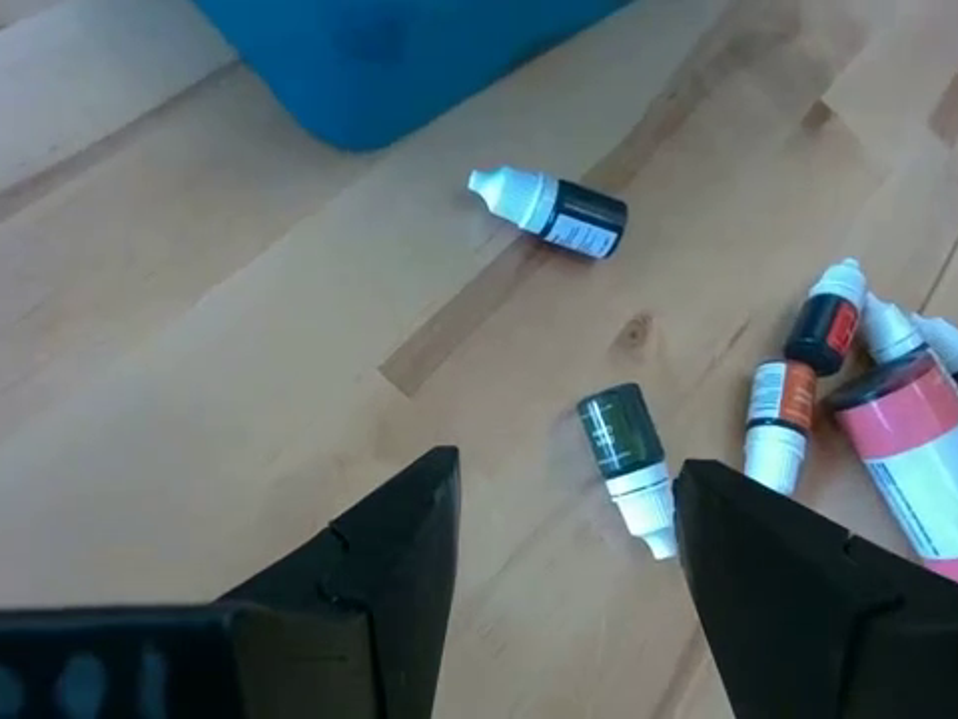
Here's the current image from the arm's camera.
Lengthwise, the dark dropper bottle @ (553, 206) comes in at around 4.9 cm.
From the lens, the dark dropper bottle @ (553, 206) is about 19.0 cm away.
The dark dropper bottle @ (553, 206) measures 1.8 cm across.
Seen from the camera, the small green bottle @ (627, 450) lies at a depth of 17.7 cm.
